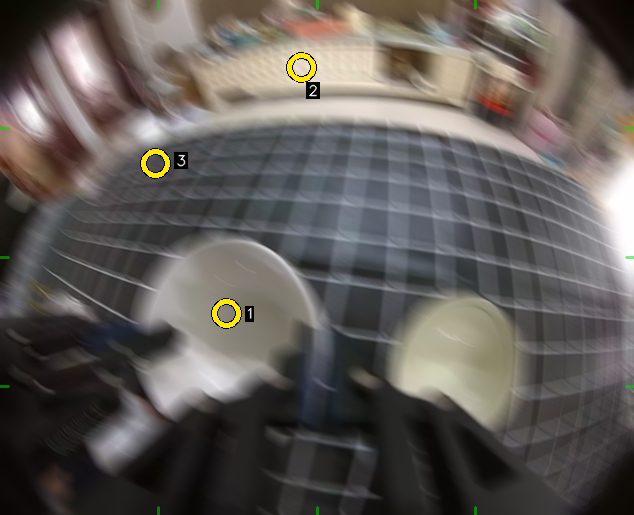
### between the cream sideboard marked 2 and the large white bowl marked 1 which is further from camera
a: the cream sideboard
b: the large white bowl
a

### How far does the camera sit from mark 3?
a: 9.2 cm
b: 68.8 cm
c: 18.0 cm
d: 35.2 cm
d

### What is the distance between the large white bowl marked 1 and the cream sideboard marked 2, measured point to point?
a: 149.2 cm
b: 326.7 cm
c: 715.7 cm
a

